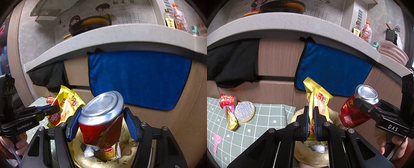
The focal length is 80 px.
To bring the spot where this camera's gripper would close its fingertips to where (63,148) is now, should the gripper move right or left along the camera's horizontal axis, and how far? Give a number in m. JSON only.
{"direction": "left", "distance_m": 0.033}

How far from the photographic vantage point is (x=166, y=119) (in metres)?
0.258

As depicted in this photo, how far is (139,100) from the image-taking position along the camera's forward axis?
0.883 feet

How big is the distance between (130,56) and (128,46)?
1.26 inches

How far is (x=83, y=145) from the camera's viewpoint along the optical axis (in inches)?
9.12

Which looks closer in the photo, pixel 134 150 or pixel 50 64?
pixel 134 150

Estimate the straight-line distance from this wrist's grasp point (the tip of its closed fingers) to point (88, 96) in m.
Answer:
0.249

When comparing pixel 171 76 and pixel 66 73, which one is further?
pixel 66 73

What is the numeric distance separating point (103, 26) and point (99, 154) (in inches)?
28.47

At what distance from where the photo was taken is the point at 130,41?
0.181 metres

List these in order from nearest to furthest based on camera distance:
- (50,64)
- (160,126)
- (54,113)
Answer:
(54,113) < (160,126) < (50,64)

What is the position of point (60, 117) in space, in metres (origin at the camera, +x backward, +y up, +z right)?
(-0.158, -0.071, -0.100)

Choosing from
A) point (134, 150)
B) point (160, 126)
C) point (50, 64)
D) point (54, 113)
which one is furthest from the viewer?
point (50, 64)

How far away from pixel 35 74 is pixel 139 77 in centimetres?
75.6

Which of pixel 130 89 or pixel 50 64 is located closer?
pixel 130 89

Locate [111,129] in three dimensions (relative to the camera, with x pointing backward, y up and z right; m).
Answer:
(-0.096, -0.056, 0.012)

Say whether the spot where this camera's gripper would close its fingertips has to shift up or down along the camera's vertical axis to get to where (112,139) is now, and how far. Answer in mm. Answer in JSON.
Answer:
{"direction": "down", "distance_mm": 46}

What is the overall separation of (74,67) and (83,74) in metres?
0.053

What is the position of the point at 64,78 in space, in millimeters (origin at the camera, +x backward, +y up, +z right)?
(-362, 45, -190)

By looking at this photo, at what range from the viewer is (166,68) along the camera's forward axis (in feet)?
0.600

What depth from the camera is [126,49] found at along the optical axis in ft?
0.718

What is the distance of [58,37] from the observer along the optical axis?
894mm

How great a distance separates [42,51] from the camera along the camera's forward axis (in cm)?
78.7

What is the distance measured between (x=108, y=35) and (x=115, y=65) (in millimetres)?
97

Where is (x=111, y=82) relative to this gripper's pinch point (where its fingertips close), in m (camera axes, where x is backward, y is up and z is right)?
(-0.151, 0.055, 0.028)

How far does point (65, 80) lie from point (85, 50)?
0.623 feet

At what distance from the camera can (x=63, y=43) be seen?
0.253m
